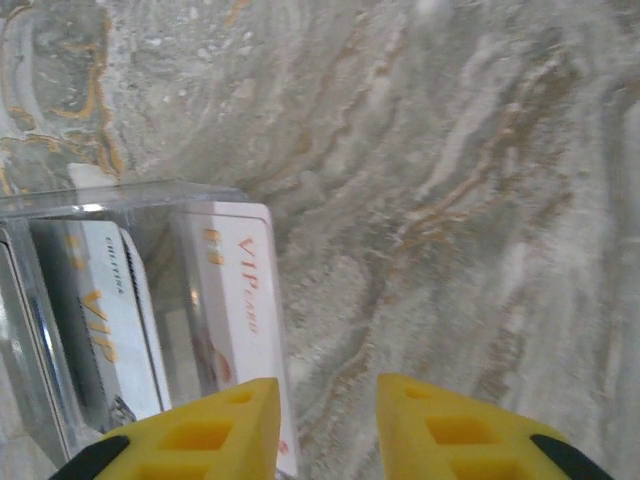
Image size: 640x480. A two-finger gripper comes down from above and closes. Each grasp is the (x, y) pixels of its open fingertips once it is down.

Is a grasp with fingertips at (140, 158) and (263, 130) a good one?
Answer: No

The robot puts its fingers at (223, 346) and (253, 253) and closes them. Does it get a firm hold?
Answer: No

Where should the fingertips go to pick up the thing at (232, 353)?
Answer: [[158, 278], [309, 303]]

